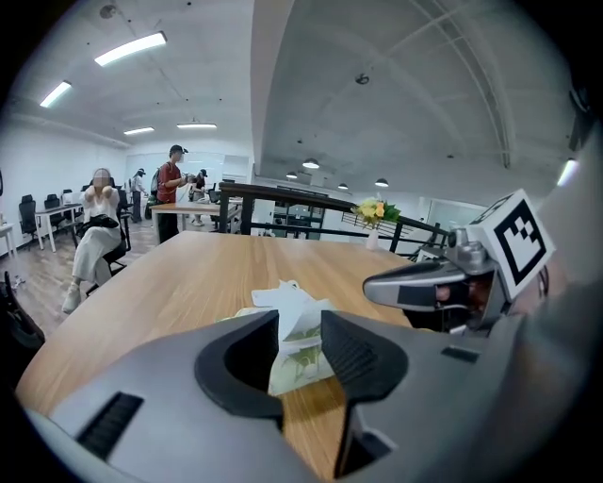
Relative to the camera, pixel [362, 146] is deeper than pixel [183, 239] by 3.82 m.
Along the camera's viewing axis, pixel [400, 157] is 4.27 m out.
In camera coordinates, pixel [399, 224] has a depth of 1.30 m.
